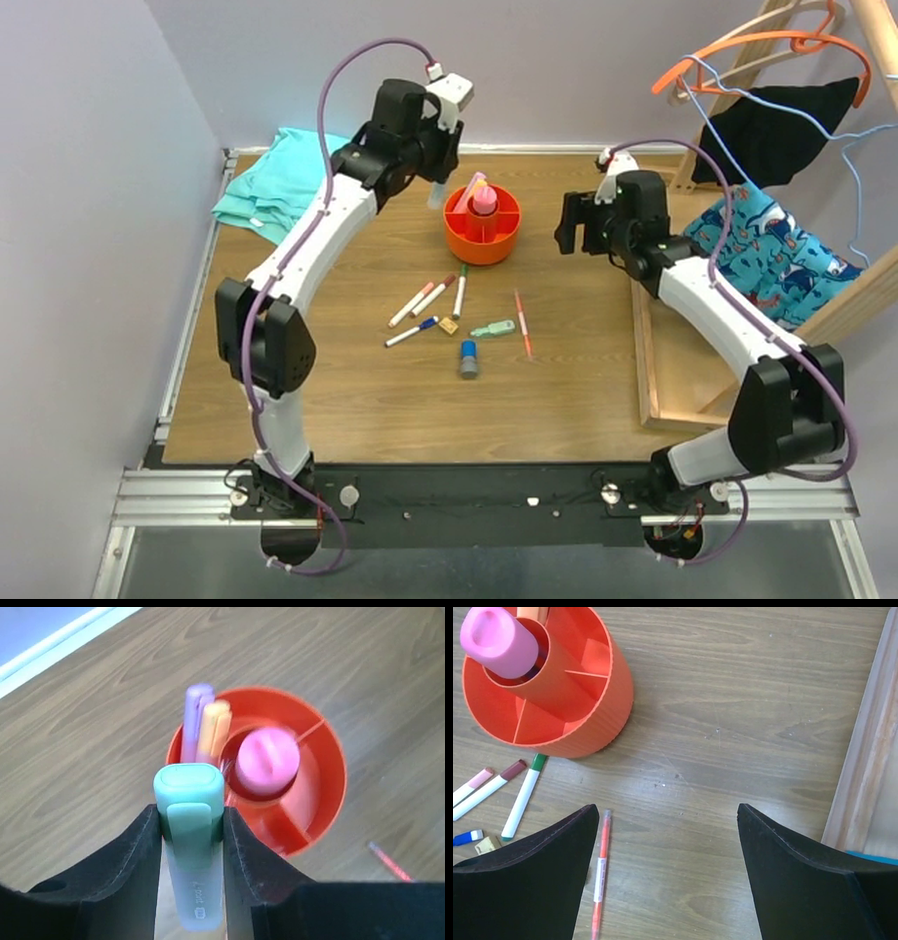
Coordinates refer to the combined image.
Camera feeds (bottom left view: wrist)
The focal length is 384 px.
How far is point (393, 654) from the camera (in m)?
0.436
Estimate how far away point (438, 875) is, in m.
0.386
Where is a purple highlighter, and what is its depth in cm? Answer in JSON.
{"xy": [198, 709], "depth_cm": 29.6}
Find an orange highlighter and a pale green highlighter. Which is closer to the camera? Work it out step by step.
Orange highlighter: at (213, 729), depth: about 29.3 cm
Pale green highlighter: at (190, 850), depth: about 14.4 cm
Comparison: 14.4 < 29.3
Closer: pale green highlighter
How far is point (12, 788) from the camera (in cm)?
41.6
